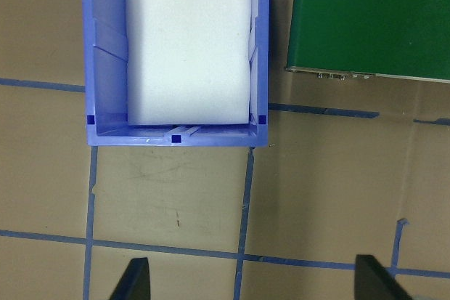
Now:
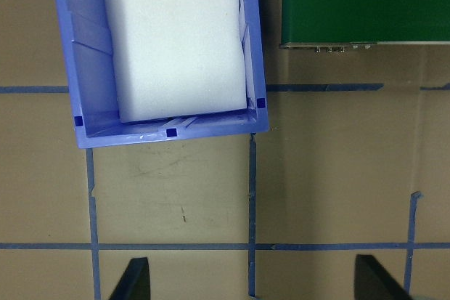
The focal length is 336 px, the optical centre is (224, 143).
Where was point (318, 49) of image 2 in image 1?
[320, 74]
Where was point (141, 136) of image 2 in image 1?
[147, 140]
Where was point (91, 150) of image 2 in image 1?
[97, 148]
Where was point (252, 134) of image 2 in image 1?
[251, 148]
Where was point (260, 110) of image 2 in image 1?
[260, 126]
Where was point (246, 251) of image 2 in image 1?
[234, 261]
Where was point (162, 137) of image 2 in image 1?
[167, 142]
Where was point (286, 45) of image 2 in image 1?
[291, 68]
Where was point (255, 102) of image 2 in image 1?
[257, 118]
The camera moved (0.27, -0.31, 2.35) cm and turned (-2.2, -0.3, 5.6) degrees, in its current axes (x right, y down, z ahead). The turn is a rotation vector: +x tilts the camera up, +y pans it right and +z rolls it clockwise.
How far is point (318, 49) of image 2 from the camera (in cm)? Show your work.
Match in image 1: (320, 74)
Lens distortion: small
With the camera's turn undone = (320, 74) rotated by (2.2, 0.3, -5.6) degrees = (315, 51)
Parallax in x = 315 - 318 = -3 px, too small to triangulate
Depth ≈ 41.9 cm
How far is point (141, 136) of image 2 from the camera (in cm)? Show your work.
Match in image 1: (147, 140)
Lens distortion: small
With the camera's turn undone = (147, 140) rotated by (2.2, 0.3, -5.6) degrees = (148, 135)
Parallax in x = 148 - 141 = 7 px, too small to triangulate
Depth ≈ 36.1 cm
